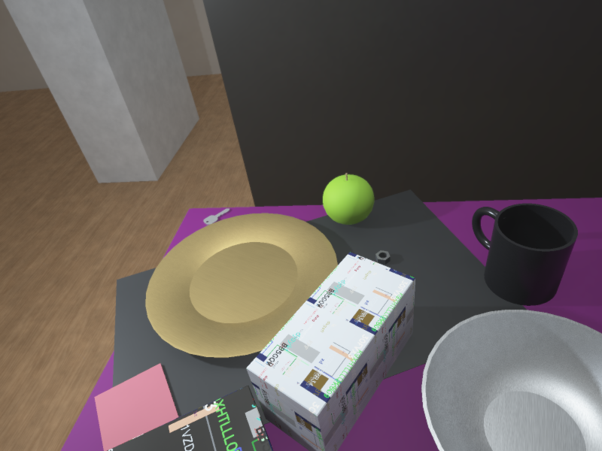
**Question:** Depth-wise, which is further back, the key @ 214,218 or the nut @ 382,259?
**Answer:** The key

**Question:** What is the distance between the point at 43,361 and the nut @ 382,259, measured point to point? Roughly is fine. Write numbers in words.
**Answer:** One hundred eighteen centimetres

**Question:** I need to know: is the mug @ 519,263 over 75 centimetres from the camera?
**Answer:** No

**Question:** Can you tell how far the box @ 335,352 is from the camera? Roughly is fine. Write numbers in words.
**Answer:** Thirty-five centimetres

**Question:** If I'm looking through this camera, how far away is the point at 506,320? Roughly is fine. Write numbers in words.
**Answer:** Forty centimetres

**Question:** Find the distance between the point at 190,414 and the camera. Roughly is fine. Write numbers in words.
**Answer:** Thirty-seven centimetres

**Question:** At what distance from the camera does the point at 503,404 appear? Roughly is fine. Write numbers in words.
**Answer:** Thirty-eight centimetres

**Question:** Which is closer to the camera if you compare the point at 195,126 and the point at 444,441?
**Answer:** The point at 444,441

